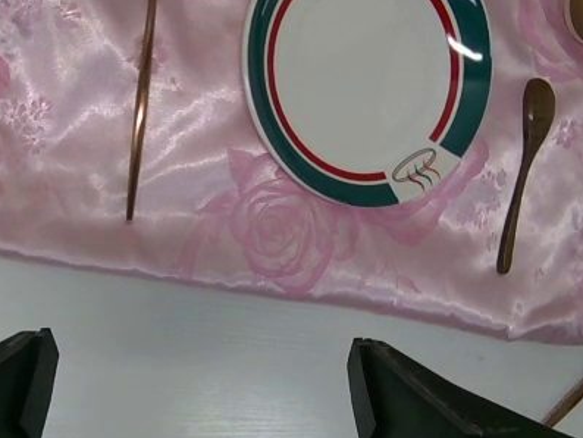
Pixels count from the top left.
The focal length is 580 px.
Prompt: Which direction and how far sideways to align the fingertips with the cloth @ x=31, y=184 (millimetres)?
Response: 116mm to the left

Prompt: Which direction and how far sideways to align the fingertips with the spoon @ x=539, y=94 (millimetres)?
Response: 264mm to the right

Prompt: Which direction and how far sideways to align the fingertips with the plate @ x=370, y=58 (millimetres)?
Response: 112mm to the right

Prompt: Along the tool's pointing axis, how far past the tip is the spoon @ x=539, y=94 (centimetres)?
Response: About 33.8cm

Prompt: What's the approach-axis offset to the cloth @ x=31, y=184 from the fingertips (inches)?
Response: About 7.7in

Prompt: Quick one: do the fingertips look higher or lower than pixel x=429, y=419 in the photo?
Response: Higher

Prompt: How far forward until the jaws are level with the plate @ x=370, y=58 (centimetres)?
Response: About 31.3cm

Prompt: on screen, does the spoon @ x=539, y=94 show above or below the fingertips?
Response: Above

